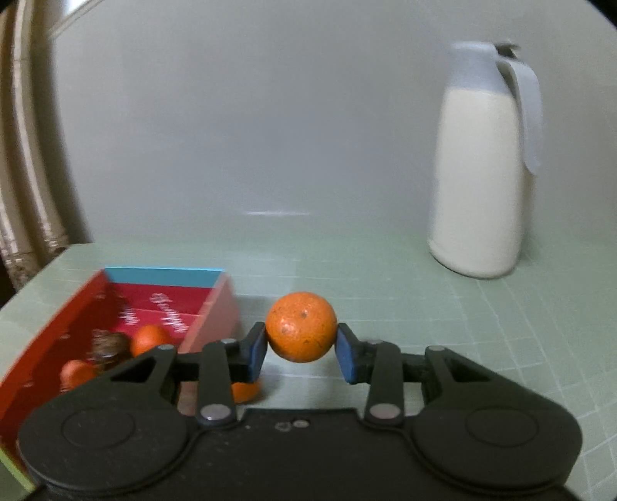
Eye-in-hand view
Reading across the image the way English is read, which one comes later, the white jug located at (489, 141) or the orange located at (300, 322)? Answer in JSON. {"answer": "the white jug"}
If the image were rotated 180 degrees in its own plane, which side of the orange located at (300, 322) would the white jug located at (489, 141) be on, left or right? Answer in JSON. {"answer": "left"}
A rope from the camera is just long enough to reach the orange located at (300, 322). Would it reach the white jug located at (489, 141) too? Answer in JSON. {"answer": "no"}
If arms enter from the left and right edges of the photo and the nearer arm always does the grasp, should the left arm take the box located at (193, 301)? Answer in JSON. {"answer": "yes"}
